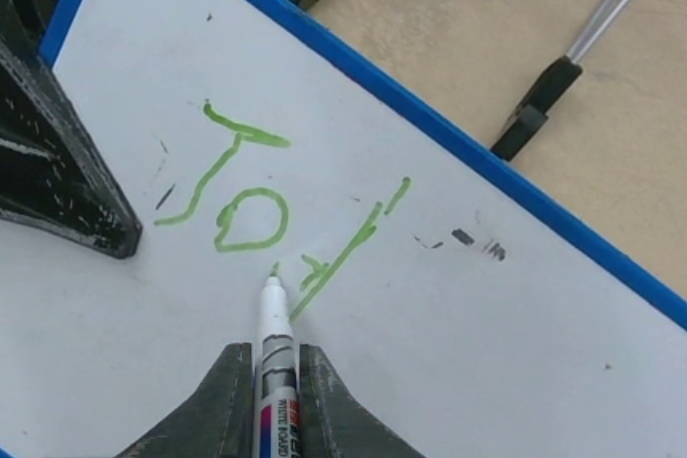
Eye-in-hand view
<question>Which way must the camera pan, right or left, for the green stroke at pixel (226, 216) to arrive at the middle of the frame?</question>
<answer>left</answer>
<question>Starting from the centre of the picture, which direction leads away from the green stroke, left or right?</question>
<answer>right</answer>
